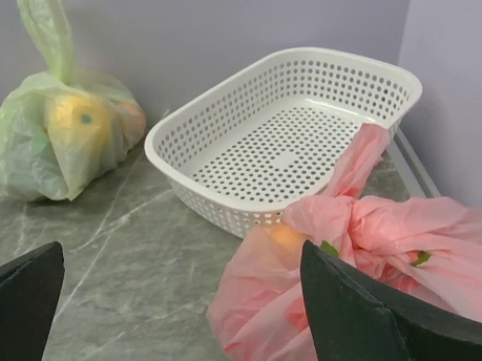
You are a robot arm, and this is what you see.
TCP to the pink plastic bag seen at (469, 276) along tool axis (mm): 34
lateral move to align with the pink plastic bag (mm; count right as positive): 159
